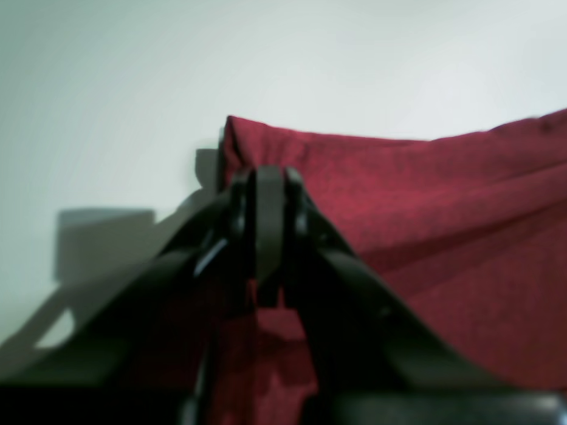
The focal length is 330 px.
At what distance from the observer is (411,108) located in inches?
8.00

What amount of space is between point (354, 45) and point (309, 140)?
85mm

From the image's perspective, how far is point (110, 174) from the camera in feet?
0.52

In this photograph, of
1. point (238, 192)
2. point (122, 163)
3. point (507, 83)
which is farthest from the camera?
point (507, 83)

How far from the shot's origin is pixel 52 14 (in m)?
0.18

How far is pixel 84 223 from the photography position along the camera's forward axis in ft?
0.49

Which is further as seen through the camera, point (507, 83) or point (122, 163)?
point (507, 83)

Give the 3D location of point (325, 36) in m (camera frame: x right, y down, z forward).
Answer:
(0.026, -0.112, 0.211)

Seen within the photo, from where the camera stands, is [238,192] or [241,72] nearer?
[238,192]

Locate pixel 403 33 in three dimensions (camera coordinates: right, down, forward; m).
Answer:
(0.079, -0.118, 0.222)

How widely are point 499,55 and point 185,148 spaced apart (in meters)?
0.22

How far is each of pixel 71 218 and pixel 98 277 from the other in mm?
32

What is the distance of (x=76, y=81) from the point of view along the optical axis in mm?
171

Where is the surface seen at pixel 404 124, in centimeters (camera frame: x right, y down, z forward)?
(7.0, -5.2, 19.8)

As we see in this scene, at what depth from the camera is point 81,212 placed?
15.0 centimetres

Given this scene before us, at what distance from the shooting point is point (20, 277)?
13.7 centimetres

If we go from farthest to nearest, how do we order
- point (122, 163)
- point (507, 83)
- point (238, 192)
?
point (507, 83) > point (122, 163) > point (238, 192)

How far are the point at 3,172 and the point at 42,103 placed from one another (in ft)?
0.13

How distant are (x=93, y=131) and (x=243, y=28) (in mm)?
109

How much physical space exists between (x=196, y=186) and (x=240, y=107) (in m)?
0.05

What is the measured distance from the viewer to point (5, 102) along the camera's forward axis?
0.16 metres

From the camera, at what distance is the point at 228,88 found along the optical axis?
18.5 cm
